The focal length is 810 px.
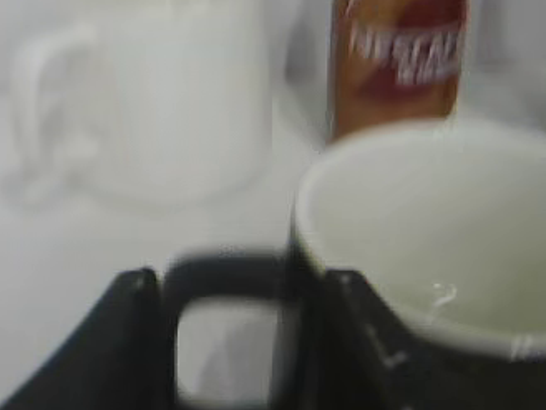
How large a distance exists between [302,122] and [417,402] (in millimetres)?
324

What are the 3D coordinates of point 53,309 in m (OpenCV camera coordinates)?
(-0.075, 0.035, 0.281)

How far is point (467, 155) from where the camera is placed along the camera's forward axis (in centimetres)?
21.3

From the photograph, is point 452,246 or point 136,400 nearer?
point 136,400

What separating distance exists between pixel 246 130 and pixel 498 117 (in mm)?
145

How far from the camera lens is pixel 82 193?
0.342 metres

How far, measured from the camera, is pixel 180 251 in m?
0.310

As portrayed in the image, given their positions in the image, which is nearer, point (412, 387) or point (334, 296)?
point (412, 387)

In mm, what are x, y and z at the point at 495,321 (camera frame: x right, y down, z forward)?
(59, 30, 229)

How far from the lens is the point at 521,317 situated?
22.2cm

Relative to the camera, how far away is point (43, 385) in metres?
0.086

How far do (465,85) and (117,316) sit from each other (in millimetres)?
373

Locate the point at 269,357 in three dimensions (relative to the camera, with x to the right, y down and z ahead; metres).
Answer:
(-0.001, 0.047, 0.263)

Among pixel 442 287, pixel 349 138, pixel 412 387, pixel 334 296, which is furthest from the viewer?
pixel 349 138

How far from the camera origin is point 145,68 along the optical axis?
0.990 ft

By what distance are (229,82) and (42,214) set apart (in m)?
0.093

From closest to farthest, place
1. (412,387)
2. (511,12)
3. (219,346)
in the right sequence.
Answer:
(412,387), (219,346), (511,12)

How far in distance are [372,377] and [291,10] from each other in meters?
0.364

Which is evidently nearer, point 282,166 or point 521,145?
point 521,145

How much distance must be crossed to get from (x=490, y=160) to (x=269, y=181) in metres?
0.153

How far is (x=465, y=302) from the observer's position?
0.765 feet

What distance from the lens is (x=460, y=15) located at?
0.337 metres

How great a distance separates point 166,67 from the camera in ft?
0.993
